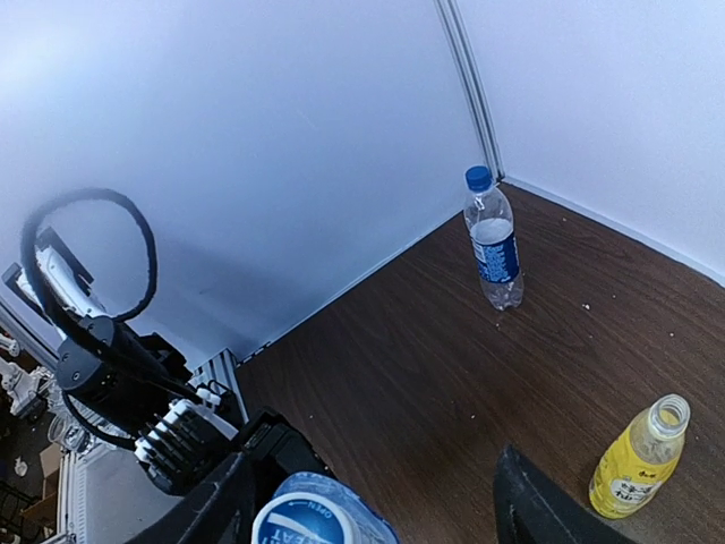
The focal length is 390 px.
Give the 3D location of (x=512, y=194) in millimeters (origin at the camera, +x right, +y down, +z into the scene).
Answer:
(308, -160, 769)

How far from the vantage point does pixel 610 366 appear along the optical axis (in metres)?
0.427

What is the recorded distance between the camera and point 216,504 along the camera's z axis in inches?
2.65

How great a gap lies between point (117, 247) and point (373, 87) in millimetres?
535

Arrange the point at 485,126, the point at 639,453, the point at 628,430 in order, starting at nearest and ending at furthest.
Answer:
the point at 639,453
the point at 628,430
the point at 485,126

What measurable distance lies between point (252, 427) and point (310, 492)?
0.276ft

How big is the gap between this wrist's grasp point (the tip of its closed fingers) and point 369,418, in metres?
0.458

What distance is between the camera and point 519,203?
740 millimetres

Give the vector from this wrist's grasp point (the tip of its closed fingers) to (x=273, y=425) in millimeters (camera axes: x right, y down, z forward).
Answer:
(-57, 37, 117)

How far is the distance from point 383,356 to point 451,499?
25.6 cm

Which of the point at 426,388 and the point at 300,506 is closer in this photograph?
the point at 300,506

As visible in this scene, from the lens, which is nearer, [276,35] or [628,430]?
[628,430]

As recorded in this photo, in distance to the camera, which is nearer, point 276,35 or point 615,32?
point 615,32

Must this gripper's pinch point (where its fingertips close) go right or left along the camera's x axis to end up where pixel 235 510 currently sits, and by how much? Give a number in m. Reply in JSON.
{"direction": "left", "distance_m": 0.034}

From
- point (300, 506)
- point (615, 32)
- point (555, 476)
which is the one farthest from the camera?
point (615, 32)

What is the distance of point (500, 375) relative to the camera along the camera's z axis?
492mm

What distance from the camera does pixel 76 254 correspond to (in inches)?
20.52

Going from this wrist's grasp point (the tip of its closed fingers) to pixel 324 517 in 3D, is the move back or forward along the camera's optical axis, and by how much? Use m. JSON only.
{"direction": "forward", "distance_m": 0.029}

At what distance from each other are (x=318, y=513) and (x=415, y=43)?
2.472 ft

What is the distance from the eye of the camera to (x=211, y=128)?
556 mm

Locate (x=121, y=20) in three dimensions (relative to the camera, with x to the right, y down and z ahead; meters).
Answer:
(-0.366, -0.370, 0.407)

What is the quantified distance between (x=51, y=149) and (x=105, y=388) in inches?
19.62

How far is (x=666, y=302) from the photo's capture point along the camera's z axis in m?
0.447

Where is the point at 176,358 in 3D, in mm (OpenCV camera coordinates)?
(-159, 74, 286)

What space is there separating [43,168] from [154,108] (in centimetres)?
20.9

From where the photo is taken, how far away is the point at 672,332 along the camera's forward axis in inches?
16.25

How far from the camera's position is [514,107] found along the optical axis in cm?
67.9
